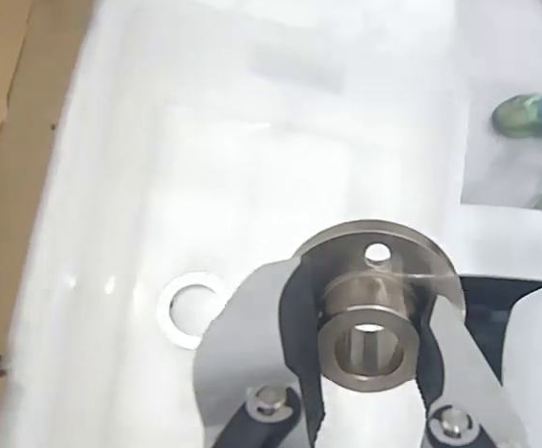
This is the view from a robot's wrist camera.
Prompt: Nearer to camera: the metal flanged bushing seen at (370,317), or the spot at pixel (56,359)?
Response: the metal flanged bushing seen at (370,317)

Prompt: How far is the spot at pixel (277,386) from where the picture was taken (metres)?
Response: 0.087 metres

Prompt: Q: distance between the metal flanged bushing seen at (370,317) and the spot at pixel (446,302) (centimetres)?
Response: 2.1 centimetres

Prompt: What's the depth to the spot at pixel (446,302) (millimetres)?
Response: 114 millimetres

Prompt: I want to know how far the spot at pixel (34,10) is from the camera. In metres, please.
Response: 0.296 metres

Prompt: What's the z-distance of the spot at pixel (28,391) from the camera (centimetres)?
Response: 30.2 centimetres

